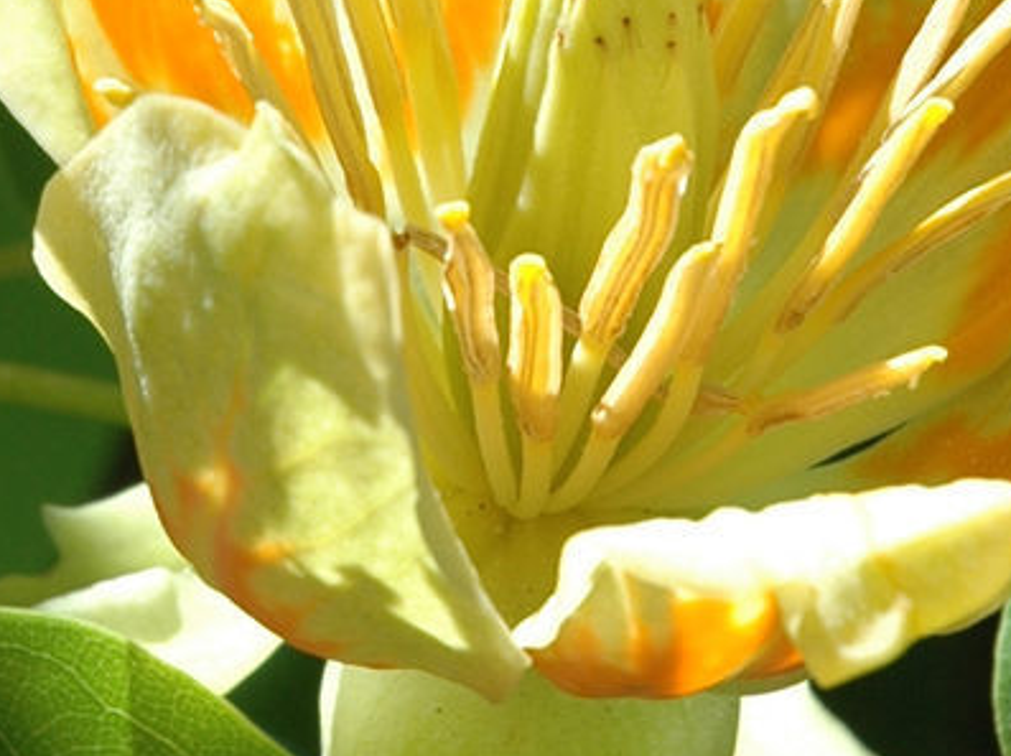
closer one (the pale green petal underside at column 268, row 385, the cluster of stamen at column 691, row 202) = the pale green petal underside
